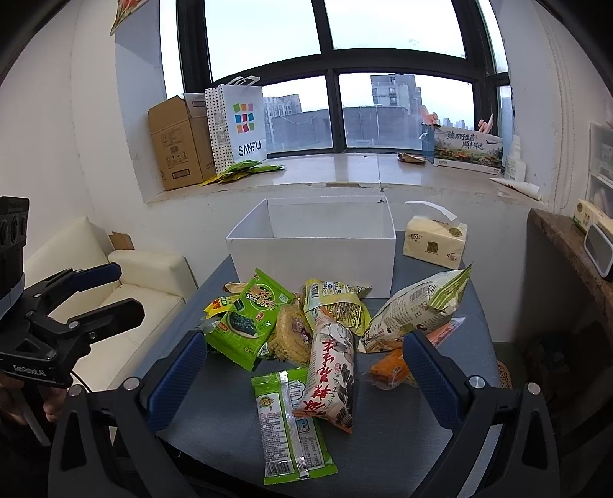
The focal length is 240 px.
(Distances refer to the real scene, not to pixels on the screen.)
d(the point at (414,273), the point at (304,390))	32 centimetres
the point at (336,206) or the point at (473,163) in front	the point at (336,206)
empty white box pixel	(317,256)
farther from lens, the point at (248,68) or the tall white-green bag at (414,310)	the point at (248,68)
green seaweed packet position in the image	(245,326)
sensor-to-orange packet at (390,369) distance	24 centimetres
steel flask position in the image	steel flask not found
